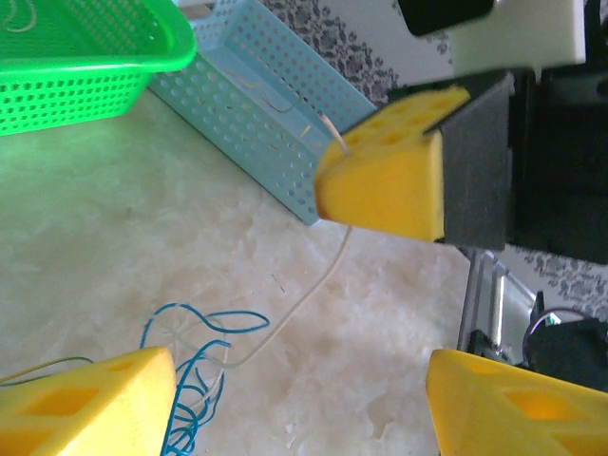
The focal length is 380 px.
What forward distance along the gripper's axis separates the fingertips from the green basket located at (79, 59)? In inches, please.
The green basket located at (79, 59): 7.8 in.
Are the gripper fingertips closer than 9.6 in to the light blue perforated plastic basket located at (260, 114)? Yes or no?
no
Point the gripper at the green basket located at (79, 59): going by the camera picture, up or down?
Looks like up.
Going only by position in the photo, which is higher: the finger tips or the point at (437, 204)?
The point at (437, 204) is higher in the photo.
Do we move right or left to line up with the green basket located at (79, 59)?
Left, that's it.
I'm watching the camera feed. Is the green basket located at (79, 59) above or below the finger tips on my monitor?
In the picture, the green basket located at (79, 59) is above the finger tips.
